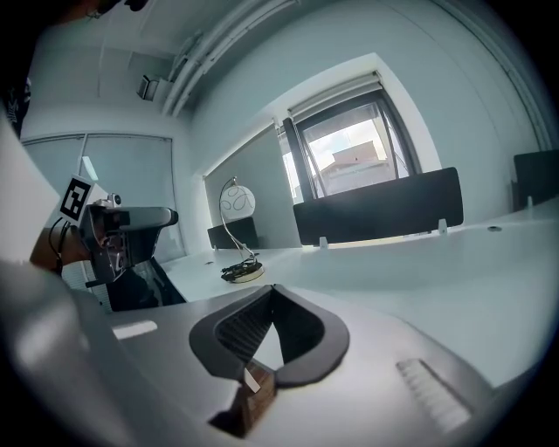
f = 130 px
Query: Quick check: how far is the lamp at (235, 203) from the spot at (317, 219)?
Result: Straight-line distance, the lamp at (235, 203) to the spot at (317, 219): 40.3 centimetres.
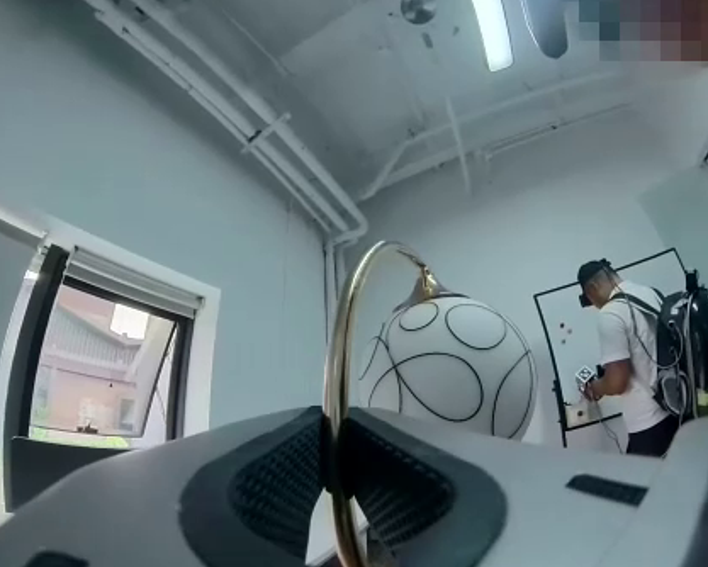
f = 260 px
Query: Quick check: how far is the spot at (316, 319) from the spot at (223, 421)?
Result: Straight-line distance, the spot at (316, 319) to the spot at (223, 421): 109.0 centimetres.
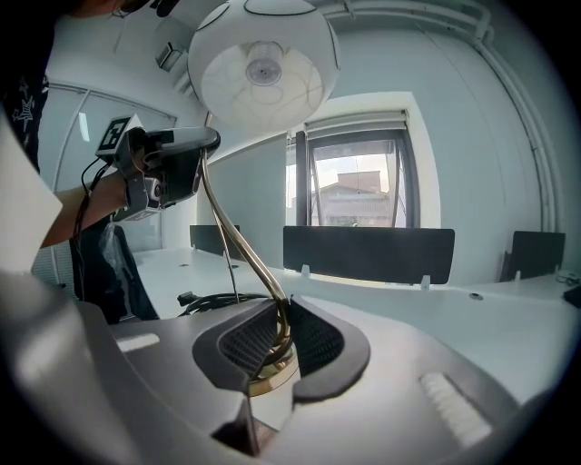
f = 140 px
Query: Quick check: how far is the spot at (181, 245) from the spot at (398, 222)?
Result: Straight-line distance, the spot at (181, 245) to the spot at (398, 222): 208.2 centimetres.
